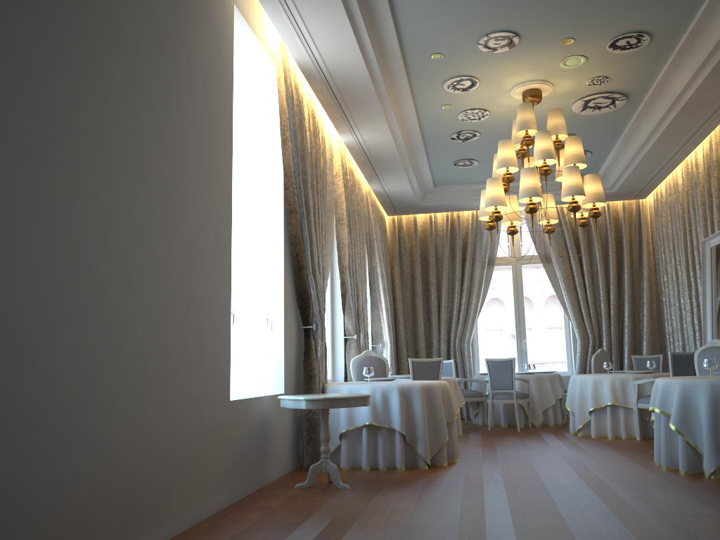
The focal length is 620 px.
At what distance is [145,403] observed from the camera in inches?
140

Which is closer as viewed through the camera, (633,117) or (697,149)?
(633,117)

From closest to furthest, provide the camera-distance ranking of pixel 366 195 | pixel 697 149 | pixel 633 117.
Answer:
pixel 633 117
pixel 697 149
pixel 366 195

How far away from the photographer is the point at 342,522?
13.3 feet

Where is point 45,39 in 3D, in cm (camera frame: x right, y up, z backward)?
(-144, 106, -285)

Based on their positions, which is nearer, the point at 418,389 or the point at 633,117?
the point at 418,389

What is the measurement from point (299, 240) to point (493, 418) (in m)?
5.35

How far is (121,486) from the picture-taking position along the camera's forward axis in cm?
327

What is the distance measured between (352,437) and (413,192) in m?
5.80

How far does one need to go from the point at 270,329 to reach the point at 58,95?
11.8 ft

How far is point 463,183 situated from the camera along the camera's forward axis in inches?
452

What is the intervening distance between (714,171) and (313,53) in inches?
237

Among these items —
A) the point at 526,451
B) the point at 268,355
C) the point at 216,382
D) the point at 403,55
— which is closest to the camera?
the point at 216,382

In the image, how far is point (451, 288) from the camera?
12.4 m

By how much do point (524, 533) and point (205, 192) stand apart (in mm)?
3088

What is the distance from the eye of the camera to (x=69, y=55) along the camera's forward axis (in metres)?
3.02

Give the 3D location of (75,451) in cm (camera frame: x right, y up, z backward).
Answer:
(-133, -85, -292)

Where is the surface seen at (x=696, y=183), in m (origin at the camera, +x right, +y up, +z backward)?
(5.05, 1.30, -9.36)

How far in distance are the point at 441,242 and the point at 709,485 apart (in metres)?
8.10

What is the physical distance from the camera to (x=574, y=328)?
39.3ft

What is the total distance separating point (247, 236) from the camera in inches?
252

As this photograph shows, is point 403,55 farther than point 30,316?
Yes

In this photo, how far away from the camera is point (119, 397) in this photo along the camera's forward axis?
10.8ft
